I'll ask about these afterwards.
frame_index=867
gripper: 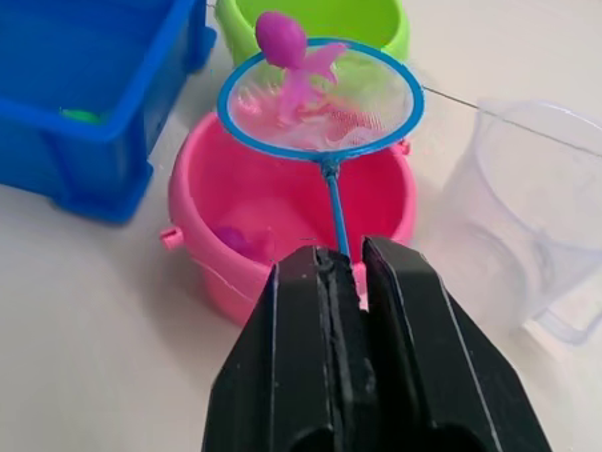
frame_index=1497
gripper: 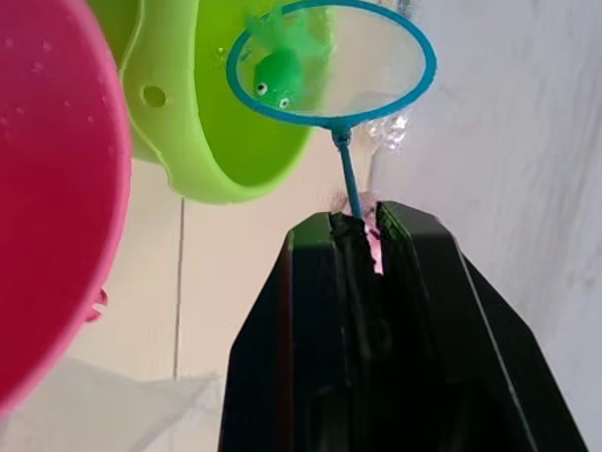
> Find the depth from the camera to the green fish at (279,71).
16.7 cm from the camera.
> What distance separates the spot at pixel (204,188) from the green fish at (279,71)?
Straight line: 4.6 cm.
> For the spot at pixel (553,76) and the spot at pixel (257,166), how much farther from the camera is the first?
35.4 cm.
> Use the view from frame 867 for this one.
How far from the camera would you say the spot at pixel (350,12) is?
The depth is 32.5 cm.
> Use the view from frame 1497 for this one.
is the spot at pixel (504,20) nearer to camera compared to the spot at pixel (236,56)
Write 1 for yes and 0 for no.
0
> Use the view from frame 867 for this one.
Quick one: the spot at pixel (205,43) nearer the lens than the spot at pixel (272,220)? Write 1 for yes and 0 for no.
0
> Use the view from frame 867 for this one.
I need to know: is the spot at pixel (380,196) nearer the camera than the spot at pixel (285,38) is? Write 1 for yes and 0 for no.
0
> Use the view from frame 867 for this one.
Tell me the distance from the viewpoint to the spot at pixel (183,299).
Around 27.8 cm.
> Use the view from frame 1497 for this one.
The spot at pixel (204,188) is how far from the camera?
I'd say 17.7 cm.
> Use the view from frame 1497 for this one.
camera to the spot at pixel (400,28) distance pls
19.2 cm from the camera.
